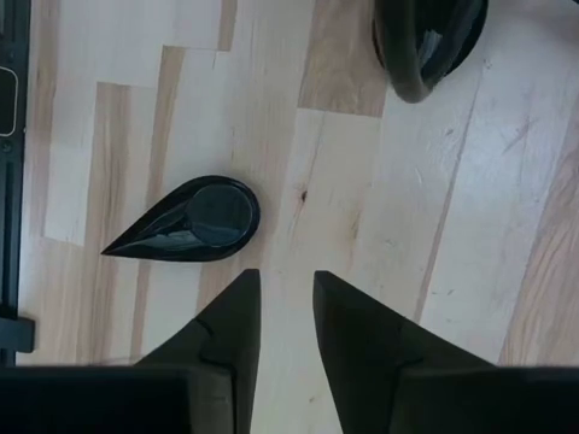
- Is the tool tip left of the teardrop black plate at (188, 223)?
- no
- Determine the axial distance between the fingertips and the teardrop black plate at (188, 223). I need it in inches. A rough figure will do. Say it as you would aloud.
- five inches
